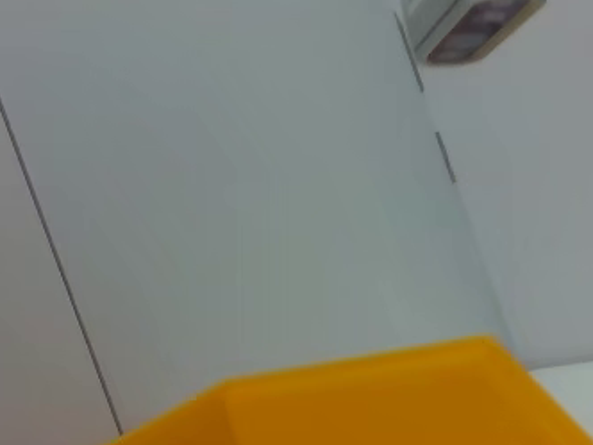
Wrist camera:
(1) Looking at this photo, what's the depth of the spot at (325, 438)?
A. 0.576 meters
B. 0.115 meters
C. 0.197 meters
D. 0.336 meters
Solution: A.
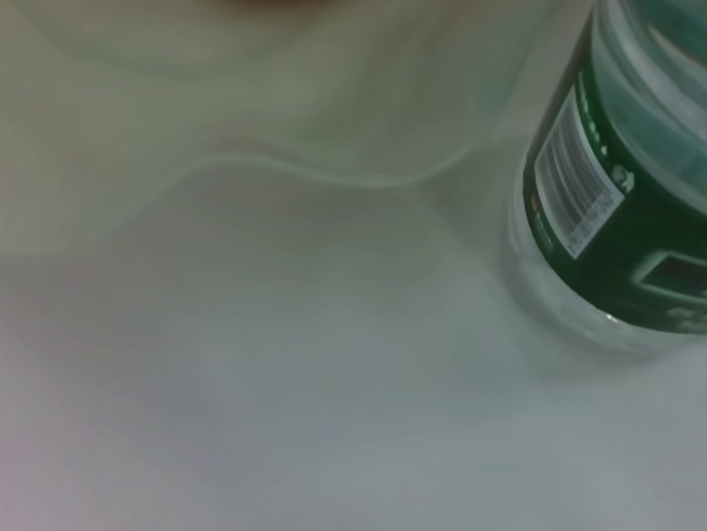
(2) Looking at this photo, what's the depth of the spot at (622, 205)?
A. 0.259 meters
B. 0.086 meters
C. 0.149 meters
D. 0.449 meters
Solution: C.
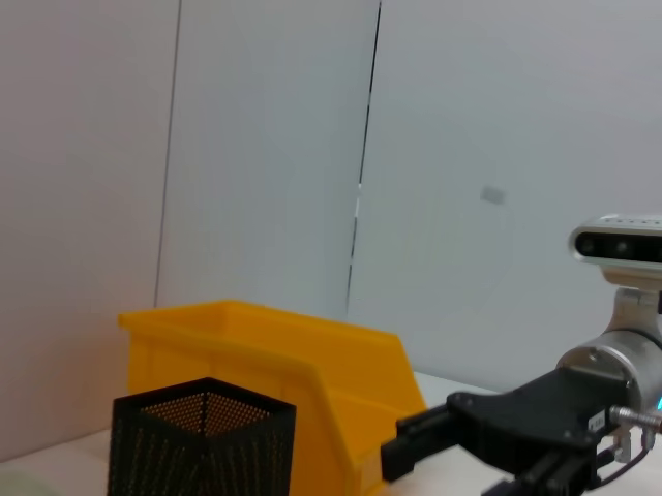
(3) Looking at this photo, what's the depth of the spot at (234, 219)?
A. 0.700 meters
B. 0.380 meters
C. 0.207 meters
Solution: A.
